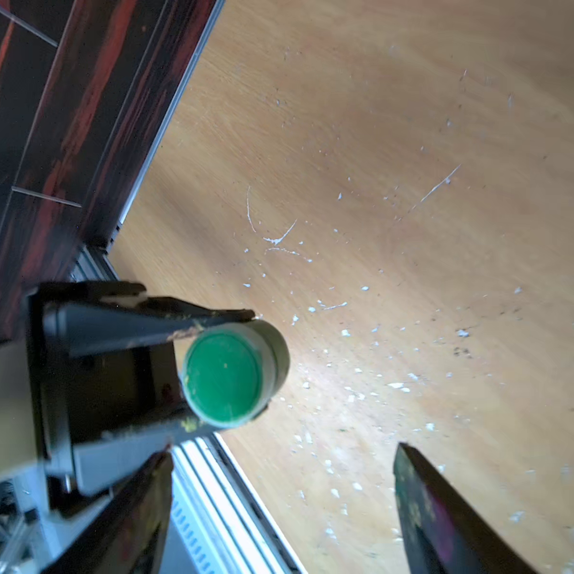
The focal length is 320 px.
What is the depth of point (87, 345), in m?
0.136
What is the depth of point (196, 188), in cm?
51.4
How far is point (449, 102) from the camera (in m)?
0.323
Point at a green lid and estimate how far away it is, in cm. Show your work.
Pixel: (223, 369)
Edge pixels: (184, 377), (262, 377)
Apparent span = 262 − 184 = 78 px
Actual span ≈ 2.7 cm
Depth = focal length × actual span ÷ apparent span = 320 × 2.7 ÷ 78 = 11.1 cm
